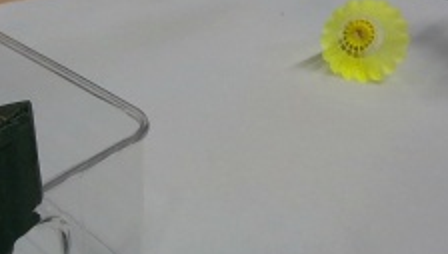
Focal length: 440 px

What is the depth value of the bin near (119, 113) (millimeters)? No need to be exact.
138
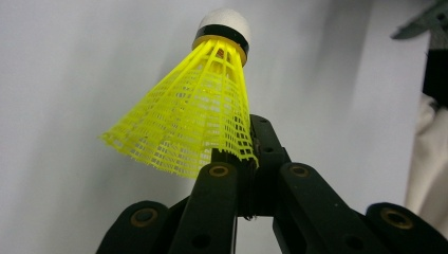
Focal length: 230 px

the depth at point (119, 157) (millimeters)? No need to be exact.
169
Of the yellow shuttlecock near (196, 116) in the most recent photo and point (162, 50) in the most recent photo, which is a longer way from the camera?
point (162, 50) in the most recent photo
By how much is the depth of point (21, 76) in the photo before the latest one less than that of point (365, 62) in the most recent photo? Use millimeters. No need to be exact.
31
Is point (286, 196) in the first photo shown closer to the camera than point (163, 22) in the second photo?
no
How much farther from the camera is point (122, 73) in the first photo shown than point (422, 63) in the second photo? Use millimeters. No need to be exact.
105
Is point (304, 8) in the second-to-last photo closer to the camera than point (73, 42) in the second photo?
no
